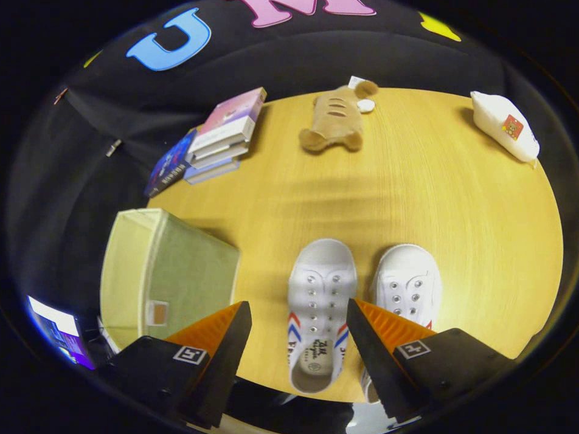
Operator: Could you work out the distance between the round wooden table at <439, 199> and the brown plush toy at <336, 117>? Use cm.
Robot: approx 24.6 cm
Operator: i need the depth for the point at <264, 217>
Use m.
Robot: Maybe 0.358 m.
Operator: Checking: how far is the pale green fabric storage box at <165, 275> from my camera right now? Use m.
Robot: I'd estimate 0.196 m.
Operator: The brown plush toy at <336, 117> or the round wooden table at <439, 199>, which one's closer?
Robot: Going with the round wooden table.
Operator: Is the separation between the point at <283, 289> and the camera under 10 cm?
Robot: No
